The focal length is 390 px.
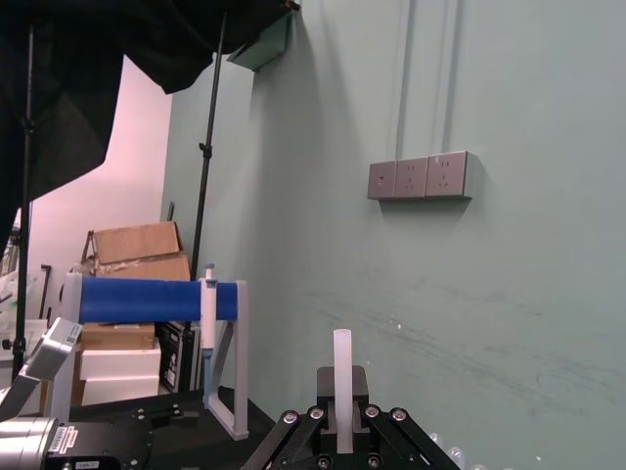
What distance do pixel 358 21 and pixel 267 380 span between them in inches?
45.25

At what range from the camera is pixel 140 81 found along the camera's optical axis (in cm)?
247.5

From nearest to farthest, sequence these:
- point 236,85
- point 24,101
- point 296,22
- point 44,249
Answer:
point 24,101
point 296,22
point 236,85
point 44,249

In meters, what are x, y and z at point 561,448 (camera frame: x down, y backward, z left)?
(0.325, -0.597, -0.384)

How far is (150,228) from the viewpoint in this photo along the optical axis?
1.792 meters

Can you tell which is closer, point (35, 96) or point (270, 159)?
point (35, 96)

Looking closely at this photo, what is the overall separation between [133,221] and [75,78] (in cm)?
149.6

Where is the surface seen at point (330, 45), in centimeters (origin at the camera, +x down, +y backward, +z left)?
(-59.3, -116.1, -4.0)

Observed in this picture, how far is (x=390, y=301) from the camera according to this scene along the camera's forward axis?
90.0 cm

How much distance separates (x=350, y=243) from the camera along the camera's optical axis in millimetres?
1025

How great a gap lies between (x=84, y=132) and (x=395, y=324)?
1.056m

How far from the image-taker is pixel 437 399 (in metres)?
0.780

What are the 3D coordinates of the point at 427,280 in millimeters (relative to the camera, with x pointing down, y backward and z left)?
(84, -821, -237)

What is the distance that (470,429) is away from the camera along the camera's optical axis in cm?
71.8

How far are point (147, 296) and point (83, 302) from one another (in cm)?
9.1

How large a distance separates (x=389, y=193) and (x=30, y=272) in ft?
7.509

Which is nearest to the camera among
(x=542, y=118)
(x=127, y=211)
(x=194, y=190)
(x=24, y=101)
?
(x=542, y=118)

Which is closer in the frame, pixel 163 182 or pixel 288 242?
pixel 288 242

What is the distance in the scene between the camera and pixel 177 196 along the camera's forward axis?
233.7 centimetres

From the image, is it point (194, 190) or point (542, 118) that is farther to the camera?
point (194, 190)

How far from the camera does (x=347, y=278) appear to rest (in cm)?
102.3

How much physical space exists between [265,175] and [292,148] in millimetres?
189

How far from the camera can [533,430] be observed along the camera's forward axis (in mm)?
631
